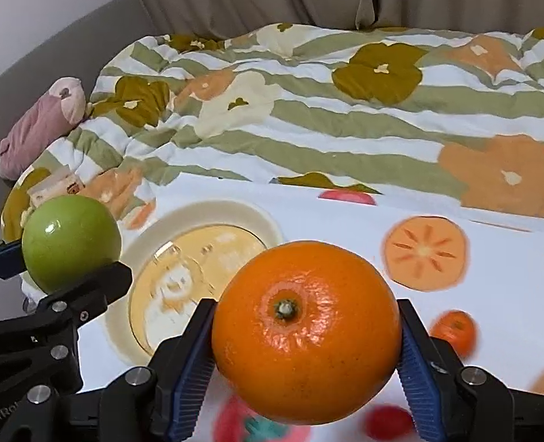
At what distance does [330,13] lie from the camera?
1.059 meters

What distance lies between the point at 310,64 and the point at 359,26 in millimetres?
289

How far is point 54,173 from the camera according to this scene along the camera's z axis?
83.8cm

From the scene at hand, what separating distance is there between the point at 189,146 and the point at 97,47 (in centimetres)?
76.3

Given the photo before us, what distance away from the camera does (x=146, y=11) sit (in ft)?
4.473

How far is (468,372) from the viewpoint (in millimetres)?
70

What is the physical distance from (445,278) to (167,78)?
1137mm

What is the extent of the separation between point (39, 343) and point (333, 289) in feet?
0.376

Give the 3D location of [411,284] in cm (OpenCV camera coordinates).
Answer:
(11.8, 5.5, 28.1)

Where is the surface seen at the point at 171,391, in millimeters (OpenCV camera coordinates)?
(-24, 40, 73)

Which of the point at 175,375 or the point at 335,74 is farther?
the point at 335,74

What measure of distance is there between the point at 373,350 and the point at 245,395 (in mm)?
38

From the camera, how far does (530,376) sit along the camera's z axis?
194 millimetres

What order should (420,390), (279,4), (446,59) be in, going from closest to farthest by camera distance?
1. (420,390)
2. (446,59)
3. (279,4)

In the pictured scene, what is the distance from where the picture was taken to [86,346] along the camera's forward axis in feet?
1.083

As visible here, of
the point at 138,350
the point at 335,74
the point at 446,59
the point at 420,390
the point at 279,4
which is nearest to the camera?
the point at 420,390

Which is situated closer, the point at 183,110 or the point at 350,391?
the point at 350,391

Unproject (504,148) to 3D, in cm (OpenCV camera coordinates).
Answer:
(44.6, -14.0, 56.2)

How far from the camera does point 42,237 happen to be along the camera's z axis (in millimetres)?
149

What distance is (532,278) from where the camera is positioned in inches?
9.56

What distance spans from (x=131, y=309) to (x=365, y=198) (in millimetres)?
281

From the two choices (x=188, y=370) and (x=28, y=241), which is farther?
(x=28, y=241)

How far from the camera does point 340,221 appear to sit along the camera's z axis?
1.152 feet
